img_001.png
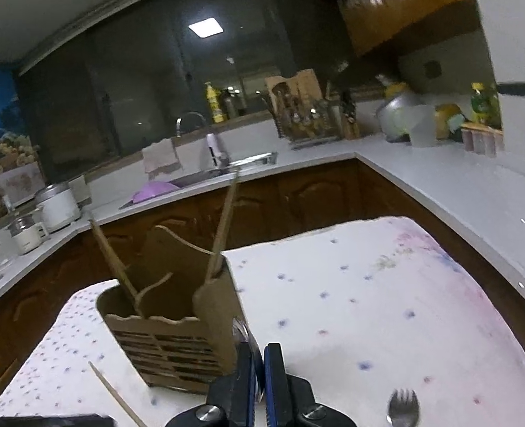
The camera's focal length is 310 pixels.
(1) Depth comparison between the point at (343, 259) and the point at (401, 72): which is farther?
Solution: point at (401, 72)
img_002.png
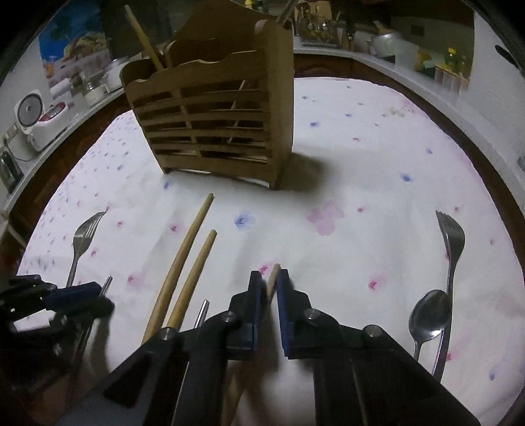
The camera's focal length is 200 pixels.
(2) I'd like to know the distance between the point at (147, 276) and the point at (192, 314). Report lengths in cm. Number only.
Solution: 5.1
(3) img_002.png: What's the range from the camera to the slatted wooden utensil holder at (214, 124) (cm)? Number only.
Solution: 14.6
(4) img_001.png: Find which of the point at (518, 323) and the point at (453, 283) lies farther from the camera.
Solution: point at (453, 283)
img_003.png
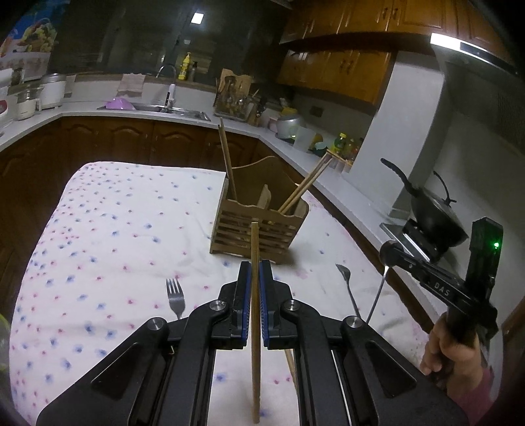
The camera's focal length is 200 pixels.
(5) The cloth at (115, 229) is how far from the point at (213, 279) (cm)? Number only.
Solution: 20.9
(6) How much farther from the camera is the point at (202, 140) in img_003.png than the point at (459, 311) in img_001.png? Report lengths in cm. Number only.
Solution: 92.4
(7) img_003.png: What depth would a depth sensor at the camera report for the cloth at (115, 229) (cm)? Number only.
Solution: 31.8
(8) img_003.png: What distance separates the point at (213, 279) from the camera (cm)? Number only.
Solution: 31.7
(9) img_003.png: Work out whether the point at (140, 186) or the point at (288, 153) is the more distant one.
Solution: point at (288, 153)
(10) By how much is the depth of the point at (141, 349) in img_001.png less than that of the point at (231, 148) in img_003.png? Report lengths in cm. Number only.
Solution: 103.9
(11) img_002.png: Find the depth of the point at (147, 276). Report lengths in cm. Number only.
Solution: 13.4
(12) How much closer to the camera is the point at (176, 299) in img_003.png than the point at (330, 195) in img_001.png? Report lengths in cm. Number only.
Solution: 106.6
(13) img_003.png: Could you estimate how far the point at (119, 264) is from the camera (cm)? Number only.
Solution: 26.6
